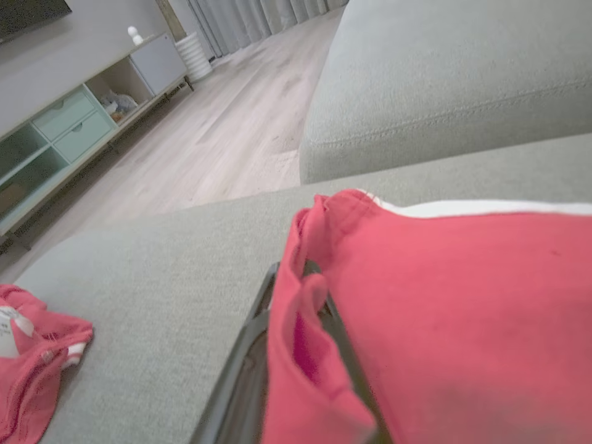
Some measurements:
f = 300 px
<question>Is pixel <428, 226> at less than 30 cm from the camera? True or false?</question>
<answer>true</answer>
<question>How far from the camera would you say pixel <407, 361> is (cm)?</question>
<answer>10.9 cm</answer>
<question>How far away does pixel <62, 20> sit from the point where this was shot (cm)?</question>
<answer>212.7 cm</answer>
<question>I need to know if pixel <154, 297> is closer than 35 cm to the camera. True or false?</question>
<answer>true</answer>
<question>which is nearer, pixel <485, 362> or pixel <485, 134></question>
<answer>pixel <485, 362></answer>
